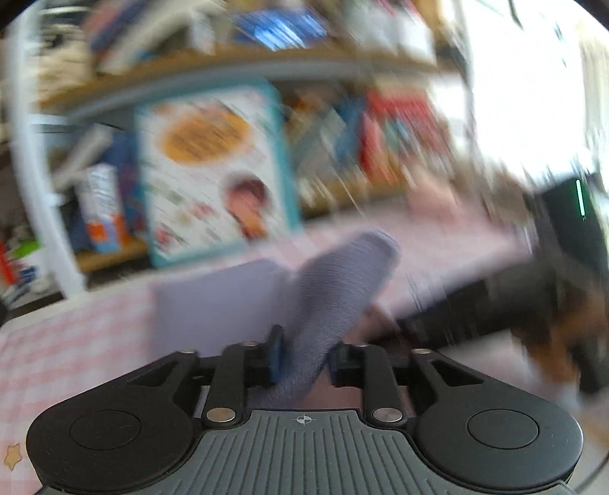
Compute the depth of the spot at x=391, y=408 in camera coordinates.
[A] 11.0cm
[B] 19.7cm
[C] 3.4cm
[D] 6.2cm
Answer: D
Is distance camera to the spot at x=341, y=151 smaller than 30cm?
[A] No
[B] Yes
Answer: A
Tell me the distance between the spot at x=117, y=235 and the spot at x=341, y=151.
[A] 46.9cm
[B] 31.5cm
Answer: A
What's the camera's distance to the spot at x=414, y=165?
[A] 63.2cm
[B] 97.0cm
Answer: A
Along the optical axis, what's the offset from the spot at x=490, y=290 to the spot at x=117, y=235?
[A] 250.7cm
[B] 26.2cm
[C] 118.1cm
[D] 55.7cm
Answer: B
